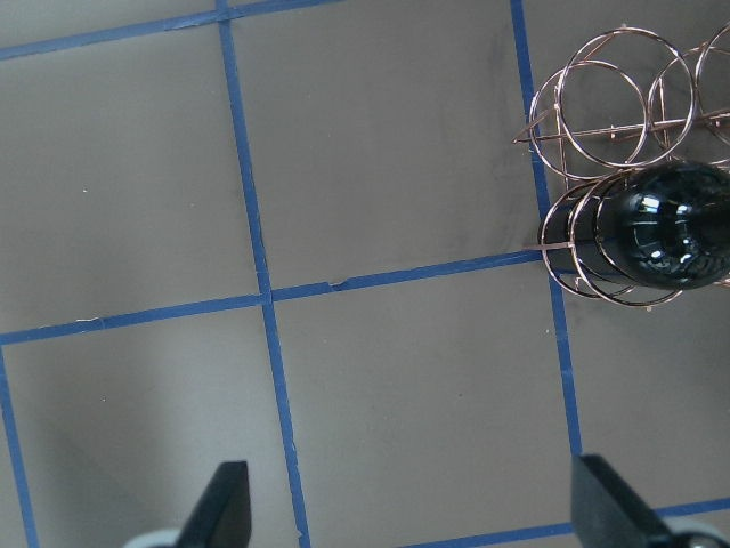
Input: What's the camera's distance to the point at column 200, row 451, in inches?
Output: 17.9 in.
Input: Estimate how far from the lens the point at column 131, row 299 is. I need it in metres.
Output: 0.449 m.
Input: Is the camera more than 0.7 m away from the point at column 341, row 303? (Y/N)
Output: N.
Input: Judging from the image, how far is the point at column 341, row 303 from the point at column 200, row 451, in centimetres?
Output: 17.8 cm.
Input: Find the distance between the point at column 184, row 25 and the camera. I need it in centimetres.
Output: 43.6 cm.
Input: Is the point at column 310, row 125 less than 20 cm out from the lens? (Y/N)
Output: N.
